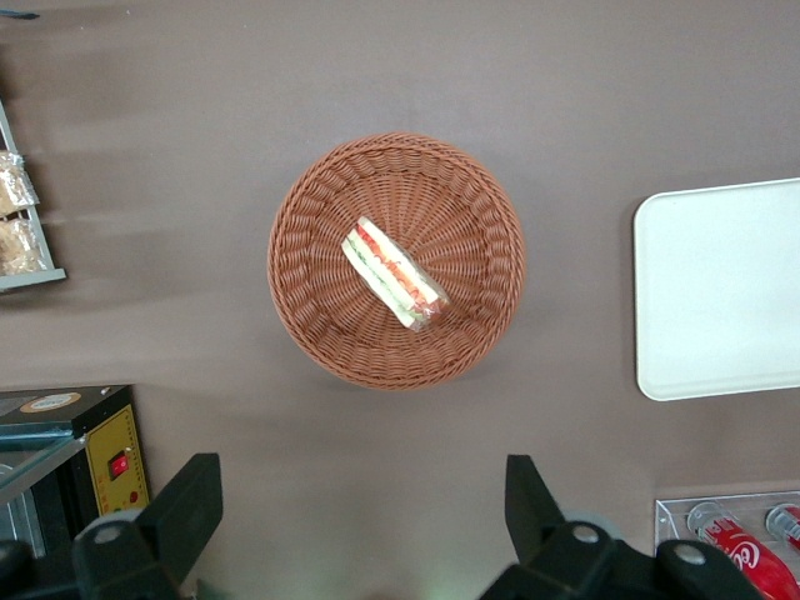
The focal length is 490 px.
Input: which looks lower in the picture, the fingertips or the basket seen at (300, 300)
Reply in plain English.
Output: The fingertips are lower in the picture.
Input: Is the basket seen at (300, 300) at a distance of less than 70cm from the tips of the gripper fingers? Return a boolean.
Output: True
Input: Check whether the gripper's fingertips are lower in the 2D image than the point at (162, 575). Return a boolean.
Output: False.
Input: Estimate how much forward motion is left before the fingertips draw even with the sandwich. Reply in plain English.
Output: It's 35.4cm.
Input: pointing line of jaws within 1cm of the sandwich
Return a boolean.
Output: False
